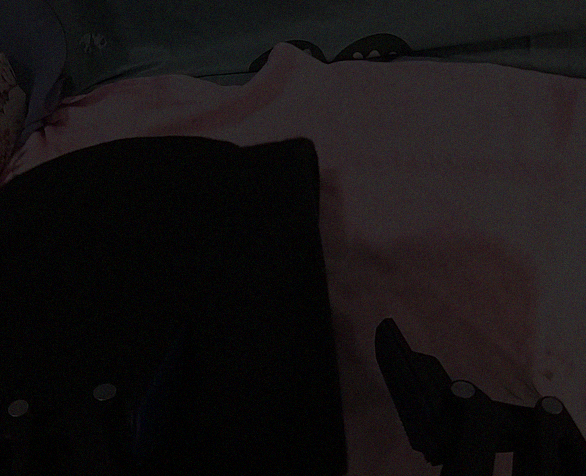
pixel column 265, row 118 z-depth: 22.0 cm
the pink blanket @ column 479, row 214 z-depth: 15.4 cm
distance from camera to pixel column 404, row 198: 16.7 cm
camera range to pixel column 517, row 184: 16.0 cm
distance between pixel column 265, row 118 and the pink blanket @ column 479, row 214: 15.2 cm
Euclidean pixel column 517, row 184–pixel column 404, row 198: 7.4 cm
